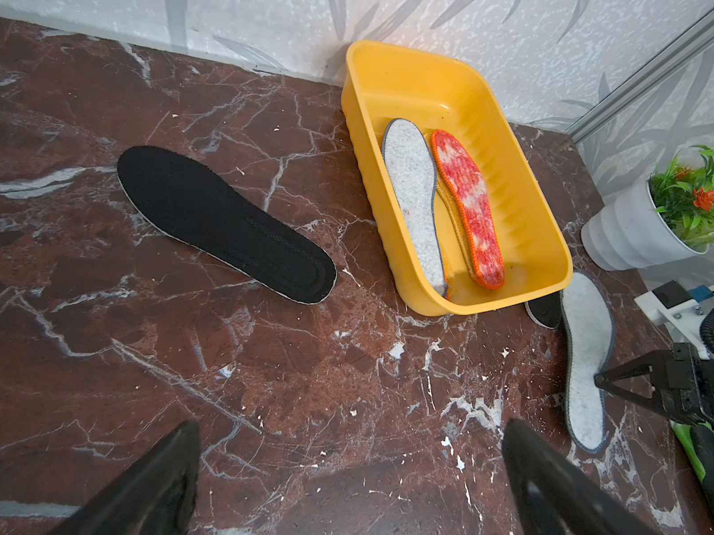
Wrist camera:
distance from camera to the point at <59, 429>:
211 mm
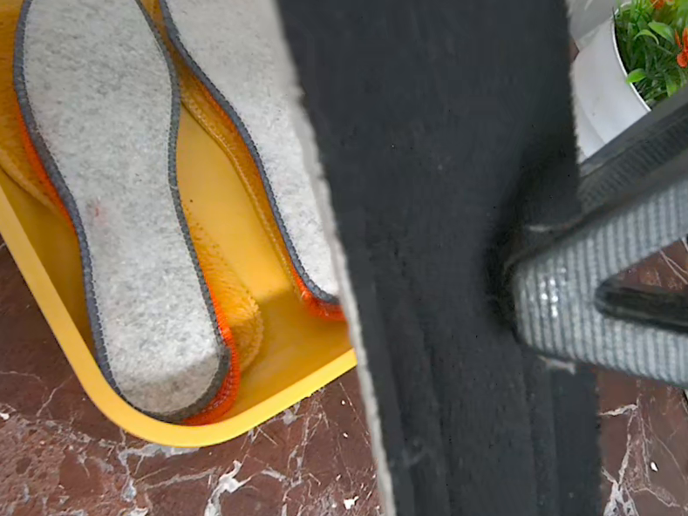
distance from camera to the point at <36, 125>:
323 mm
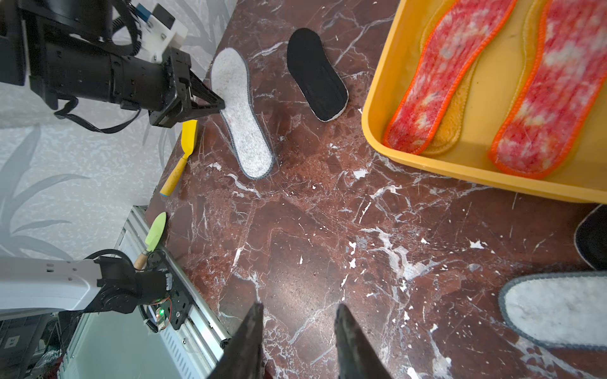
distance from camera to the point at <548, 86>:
215 mm
